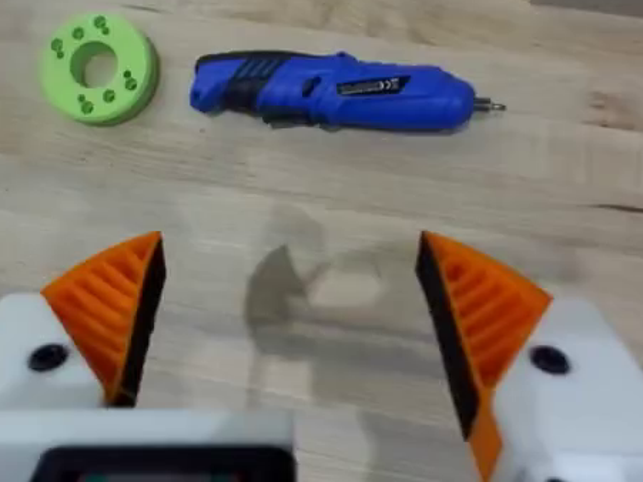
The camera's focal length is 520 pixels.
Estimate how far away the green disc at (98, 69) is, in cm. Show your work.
Actual span ≈ 9.1 cm
Edges: (42, 69), (157, 69)
Span in pixels = 157 - 42 = 115 px
Depth = focal length · actual span / span in pixels = 520 · 9.1 / 115 = 41.1 cm
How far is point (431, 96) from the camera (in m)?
0.356
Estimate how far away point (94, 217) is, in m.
0.413
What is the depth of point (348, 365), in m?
0.387
